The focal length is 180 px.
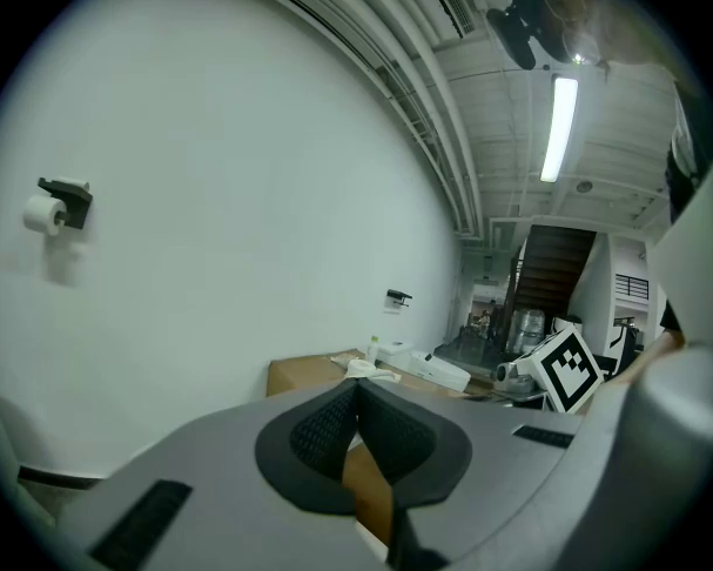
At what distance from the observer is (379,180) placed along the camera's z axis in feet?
3.632

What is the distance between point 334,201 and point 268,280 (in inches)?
19.65

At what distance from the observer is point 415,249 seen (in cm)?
162.8

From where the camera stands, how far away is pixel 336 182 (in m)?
0.837

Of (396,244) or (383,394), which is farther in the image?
(396,244)

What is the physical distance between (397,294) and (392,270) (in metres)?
0.185

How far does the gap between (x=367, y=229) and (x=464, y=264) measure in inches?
145.26

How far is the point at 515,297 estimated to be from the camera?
3.202 metres

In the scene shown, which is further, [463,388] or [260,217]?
[463,388]

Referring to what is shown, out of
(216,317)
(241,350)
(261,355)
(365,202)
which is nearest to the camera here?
(216,317)

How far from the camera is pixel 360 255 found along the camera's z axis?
103.5 cm

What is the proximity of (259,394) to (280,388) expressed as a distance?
162 millimetres

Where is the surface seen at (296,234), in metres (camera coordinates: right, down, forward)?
(-0.249, -0.215, 0.711)

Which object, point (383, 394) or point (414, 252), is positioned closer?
point (383, 394)

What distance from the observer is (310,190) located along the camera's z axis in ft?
2.400

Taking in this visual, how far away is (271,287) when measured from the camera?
0.655 m

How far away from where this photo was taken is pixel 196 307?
1.485 feet

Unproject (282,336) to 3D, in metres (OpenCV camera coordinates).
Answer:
(-0.315, 0.217, 0.708)

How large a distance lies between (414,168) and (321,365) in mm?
1792

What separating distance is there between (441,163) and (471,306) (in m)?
3.346

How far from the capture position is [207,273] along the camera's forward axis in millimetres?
473

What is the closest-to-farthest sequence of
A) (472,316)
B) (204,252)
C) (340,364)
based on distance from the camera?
(204,252), (340,364), (472,316)

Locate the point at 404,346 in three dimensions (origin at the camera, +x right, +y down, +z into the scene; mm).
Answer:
(325, 407, 1142)
